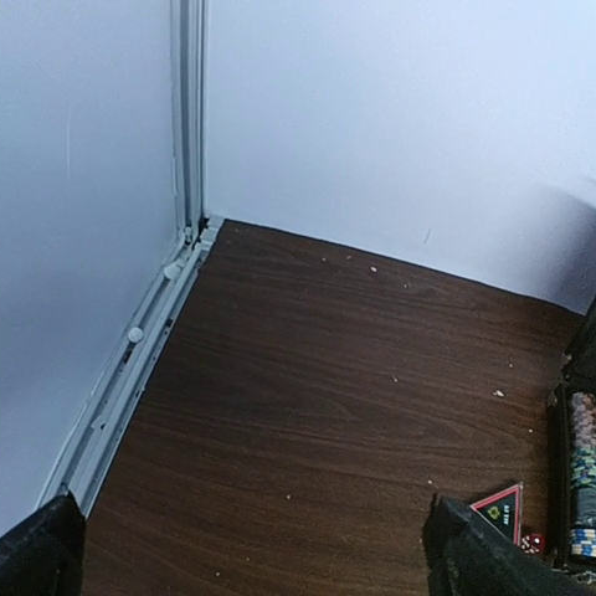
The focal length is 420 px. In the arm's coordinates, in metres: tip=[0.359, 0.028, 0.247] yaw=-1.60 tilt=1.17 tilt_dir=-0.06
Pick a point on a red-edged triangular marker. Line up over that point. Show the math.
Red-edged triangular marker: at (501, 509)
Where the gripper would land: (228, 590)
Offset right in the picture ≈ 0.247 m
Offset up in the picture ≈ 0.051 m
Picture right, in the arm's axes = (cos(yaw), sin(yaw)) = (cos(-1.60), sin(-1.60)) = (-0.029, -1.000)
Picture up, in the arm's axes = (-sin(yaw), cos(yaw)) = (1.000, -0.029)
Move = offset right × picture right + offset up × picture up = 0.247 × (-0.029, -1.000) + 0.051 × (1.000, -0.029) = (0.044, -0.248) m
New position = tip + move = (0.359, 0.028) + (0.044, -0.248) = (0.403, -0.220) m
Length of the move = √(0.044² + (-0.248)²) = 0.252 m
Lined up to begin with (within 0.02 m)? 0.252 ≥ 0.02, so no
